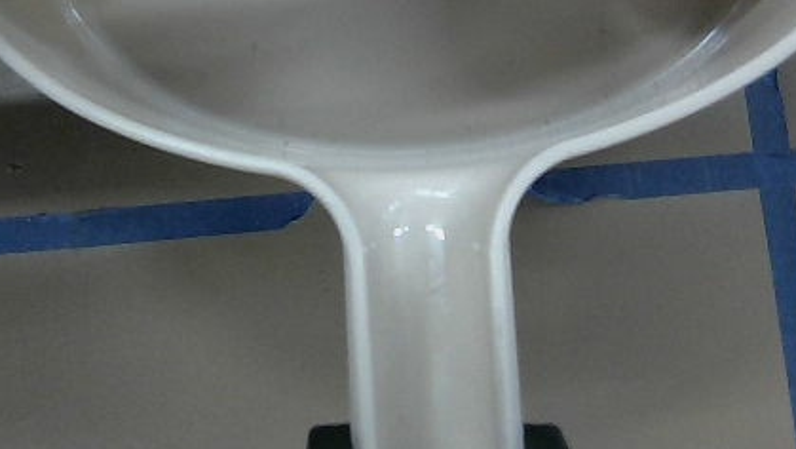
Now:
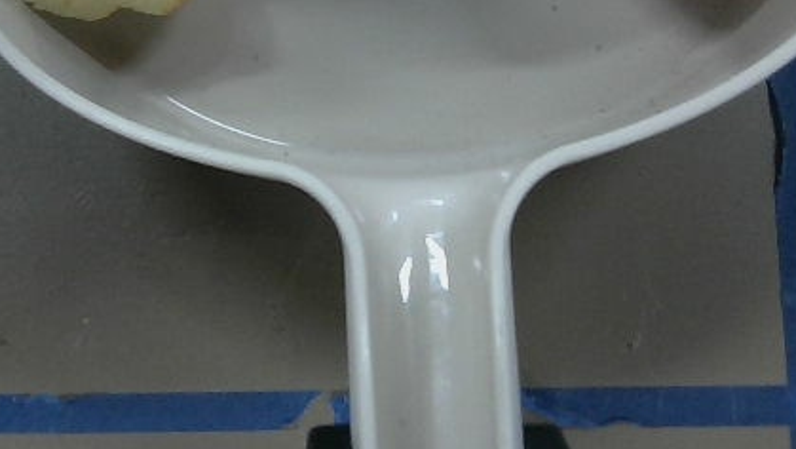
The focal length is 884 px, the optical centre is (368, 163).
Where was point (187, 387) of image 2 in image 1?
[194, 196]
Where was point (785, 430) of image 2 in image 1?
[755, 192]
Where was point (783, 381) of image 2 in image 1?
[750, 149]
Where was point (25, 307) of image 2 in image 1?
[34, 134]
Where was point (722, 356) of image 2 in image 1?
[693, 131]
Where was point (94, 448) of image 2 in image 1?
[108, 259]
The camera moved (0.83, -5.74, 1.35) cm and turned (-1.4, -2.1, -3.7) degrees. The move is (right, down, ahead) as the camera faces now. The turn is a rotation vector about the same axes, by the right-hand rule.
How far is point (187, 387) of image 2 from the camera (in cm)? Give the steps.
Same point in image 1: (194, 196)
Lens distortion: small
With the camera's turn undone = (194, 196) rotated by (1.4, 2.1, 3.7) degrees = (226, 164)
Shift in y = 164 - 387 = -223 px
Pixels from centre = 164 - 163 = 1 px
Depth = (focal length × move down - pixels from centre × move ahead) / shift = (884 × (-5.74) - 1 × 1.35) / (-223) = (-5074.16 - 1.35) / (-223) = -5075.51 / (-223) = 22.8 cm
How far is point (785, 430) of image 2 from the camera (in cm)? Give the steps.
Same point in image 1: (755, 192)
Lens distortion: small
With the camera's turn undone = (755, 192) rotated by (1.4, 2.1, 3.7) degrees = (792, 197)
Shift in y = 197 - 430 = -233 px
Pixels from centre = 197 - 163 = 34 px
Depth = (focal length × move down - pixels from centre × move ahead) / shift = (884 × (-5.74) - 34 × 1.35) / (-233) = (-5074.16 - 45.9) / (-233) = -5120.06 / (-233) = 22.0 cm
